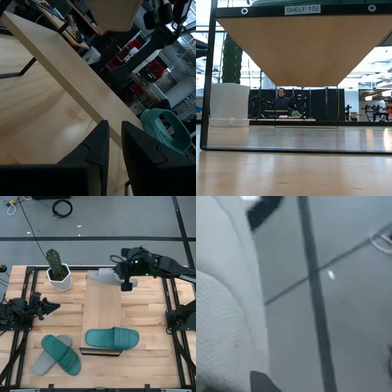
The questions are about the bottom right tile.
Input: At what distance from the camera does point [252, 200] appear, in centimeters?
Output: About 44.2 centimeters
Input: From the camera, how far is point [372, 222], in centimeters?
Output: About 263.9 centimeters
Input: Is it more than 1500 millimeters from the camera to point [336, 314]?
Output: Yes
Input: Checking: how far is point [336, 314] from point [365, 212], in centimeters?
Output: About 84.3 centimeters
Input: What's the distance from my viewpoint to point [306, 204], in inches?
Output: About 90.7 inches
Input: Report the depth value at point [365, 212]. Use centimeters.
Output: About 263.3 centimeters
